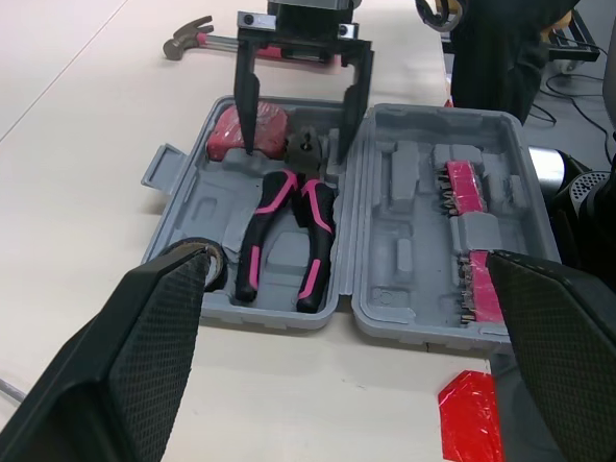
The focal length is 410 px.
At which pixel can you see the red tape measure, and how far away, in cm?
(271, 132), 31.7 cm

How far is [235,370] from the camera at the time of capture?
0.717 feet

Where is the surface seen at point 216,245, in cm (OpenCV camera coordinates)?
(-5.7, 0.9, 25.9)

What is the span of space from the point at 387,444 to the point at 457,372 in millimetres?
52

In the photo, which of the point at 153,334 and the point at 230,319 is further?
the point at 230,319

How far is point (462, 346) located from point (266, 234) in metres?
0.13

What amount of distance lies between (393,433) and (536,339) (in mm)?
139

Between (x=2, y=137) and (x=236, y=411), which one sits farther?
(x=2, y=137)

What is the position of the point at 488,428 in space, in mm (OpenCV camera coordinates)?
(87, 95, 196)

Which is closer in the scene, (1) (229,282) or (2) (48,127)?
(1) (229,282)

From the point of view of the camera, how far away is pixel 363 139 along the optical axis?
0.31m

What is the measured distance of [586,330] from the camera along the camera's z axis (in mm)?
66

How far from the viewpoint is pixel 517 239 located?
0.869 ft

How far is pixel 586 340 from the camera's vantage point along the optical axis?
0.07 meters

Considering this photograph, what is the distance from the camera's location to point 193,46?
0.44 meters

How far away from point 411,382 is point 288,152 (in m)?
0.18

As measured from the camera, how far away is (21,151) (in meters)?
0.34

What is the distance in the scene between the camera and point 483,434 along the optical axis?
0.641 ft
